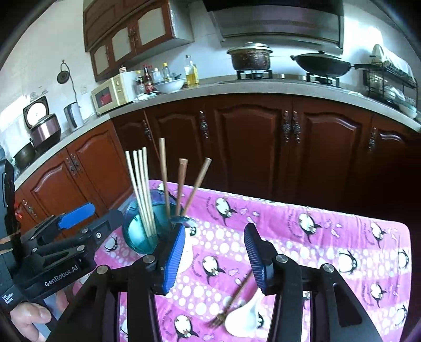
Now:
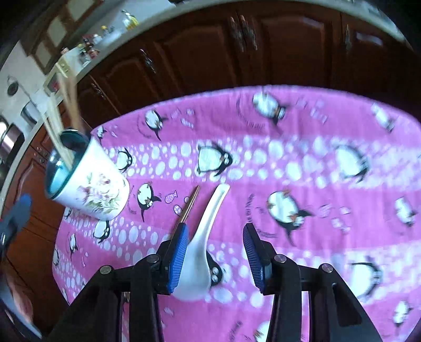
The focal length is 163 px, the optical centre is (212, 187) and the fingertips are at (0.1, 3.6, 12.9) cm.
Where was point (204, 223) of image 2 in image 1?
[257, 294]
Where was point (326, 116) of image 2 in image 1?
[339, 234]
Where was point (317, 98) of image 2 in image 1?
[338, 221]
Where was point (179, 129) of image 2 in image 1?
[243, 223]
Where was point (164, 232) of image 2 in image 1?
[226, 294]
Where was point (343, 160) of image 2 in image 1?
[342, 262]
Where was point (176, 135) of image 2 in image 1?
[241, 227]
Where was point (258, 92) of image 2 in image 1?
[303, 212]
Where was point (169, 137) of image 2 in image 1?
[234, 226]
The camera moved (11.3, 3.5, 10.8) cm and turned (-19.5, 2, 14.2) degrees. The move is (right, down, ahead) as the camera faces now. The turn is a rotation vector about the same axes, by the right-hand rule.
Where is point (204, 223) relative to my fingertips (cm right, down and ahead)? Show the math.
Match in image 1: (257, 294)
Lens distortion: too large to triangulate
Depth by eye ≈ 17.2 cm
Right of the camera = (x - centre x) × depth / focal length = (204 - 212) × 17.2 / 163 = -0.8 cm
Down from the camera = (y - centre y) × depth / focal length = (223 - 187) × 17.2 / 163 = 3.8 cm
From the fingertips = (right, down, depth) - fingertips = (-0.8, 3.8, 17.2) - (0.1, 3.6, 12.9) = (-0.9, 0.2, 4.3) cm
Would closing now pinch that exact spot? no
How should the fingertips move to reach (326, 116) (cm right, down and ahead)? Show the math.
Match in image 1: (339, 234)
Lens distortion: too large to triangulate
Depth by eye ≈ 15.8 cm
Right of the camera ≈ 14.8 cm
Down from the camera ≈ -9.1 cm
From the fingertips = (right, down, depth) - fingertips = (14.8, -9.1, 15.8) - (0.1, 3.6, 12.9) = (14.7, -12.7, 2.9) cm
Would closing now pinch that exact spot? no
